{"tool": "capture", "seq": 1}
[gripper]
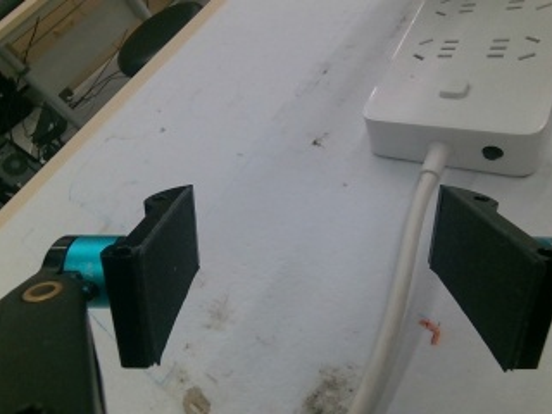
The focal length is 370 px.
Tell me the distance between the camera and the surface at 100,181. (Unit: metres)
0.321 m

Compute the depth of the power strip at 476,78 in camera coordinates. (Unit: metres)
0.187 m

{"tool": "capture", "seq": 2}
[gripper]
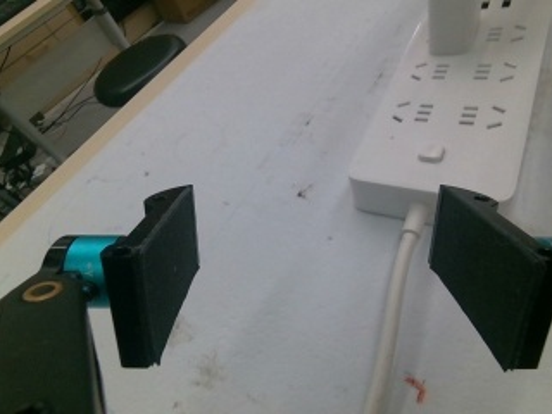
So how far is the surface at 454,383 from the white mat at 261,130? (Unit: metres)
0.231 m

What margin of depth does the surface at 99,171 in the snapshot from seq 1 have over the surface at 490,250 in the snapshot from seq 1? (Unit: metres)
0.252 m

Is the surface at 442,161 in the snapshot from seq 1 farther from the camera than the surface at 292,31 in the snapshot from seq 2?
no

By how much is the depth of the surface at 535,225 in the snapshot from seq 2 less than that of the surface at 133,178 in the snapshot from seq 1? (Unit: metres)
0.113 m

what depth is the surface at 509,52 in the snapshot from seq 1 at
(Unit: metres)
0.189 m

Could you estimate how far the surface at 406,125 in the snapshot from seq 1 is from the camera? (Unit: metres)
0.188 m

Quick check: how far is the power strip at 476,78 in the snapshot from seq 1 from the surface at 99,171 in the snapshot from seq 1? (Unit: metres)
0.299 m

